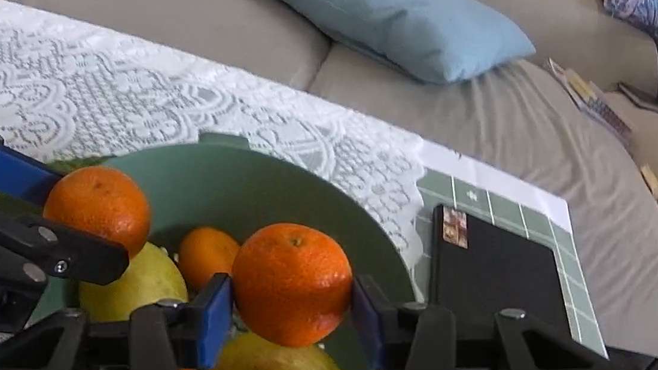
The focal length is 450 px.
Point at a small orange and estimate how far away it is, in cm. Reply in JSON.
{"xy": [291, 273], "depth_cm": 13.7}
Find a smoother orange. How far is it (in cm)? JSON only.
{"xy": [208, 251], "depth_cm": 26.8}
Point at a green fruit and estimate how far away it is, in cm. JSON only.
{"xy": [151, 278], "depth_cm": 21.9}
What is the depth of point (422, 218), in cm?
41.7
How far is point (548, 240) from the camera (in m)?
0.45
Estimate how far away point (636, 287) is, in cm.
60.2
